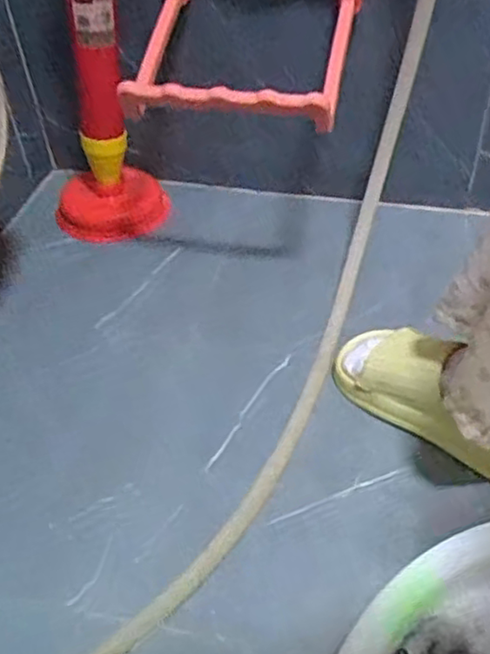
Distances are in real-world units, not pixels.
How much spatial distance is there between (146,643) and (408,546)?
227 millimetres

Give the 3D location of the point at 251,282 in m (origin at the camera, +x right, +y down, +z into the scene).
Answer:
(0.009, -0.054, 0.815)

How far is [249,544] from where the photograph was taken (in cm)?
56.1

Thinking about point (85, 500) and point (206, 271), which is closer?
point (85, 500)

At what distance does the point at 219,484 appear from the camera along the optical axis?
24.19 inches

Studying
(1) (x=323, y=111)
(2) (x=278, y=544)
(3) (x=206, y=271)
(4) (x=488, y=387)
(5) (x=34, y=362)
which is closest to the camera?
(4) (x=488, y=387)

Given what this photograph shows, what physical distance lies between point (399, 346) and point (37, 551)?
374 mm

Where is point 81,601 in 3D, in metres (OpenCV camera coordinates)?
(-0.131, 0.221, 0.547)

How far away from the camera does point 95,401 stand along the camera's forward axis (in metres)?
0.699

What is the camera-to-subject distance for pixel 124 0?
2.678 feet

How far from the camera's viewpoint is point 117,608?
1.775 ft

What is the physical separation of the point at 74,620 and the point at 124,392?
235 mm

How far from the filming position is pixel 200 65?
0.787 m

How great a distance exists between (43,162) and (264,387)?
543mm

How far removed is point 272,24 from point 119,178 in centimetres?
28.6

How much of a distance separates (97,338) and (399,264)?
37.5cm

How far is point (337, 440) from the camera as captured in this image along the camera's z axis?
24.67 inches

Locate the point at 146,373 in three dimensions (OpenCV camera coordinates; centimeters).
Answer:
(-10.4, 5.0, 72.4)

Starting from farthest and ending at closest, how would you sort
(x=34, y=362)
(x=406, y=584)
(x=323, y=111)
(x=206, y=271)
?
(x=206, y=271) → (x=34, y=362) → (x=323, y=111) → (x=406, y=584)

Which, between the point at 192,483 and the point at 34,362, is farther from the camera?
the point at 34,362

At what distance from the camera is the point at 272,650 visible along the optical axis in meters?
0.506

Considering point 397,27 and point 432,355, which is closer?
point 432,355

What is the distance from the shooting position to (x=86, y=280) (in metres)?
0.830
